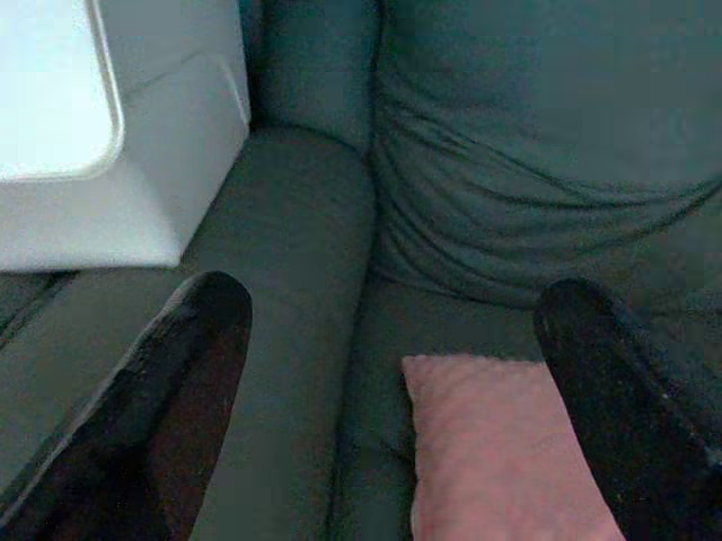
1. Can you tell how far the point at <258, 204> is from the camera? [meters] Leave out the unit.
0.429
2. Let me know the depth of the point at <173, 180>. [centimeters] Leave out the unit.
31.3
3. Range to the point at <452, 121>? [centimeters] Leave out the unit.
54.2
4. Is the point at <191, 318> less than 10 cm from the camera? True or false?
true
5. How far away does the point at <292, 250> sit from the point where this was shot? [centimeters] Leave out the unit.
39.8
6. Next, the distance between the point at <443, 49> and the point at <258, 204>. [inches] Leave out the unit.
11.0
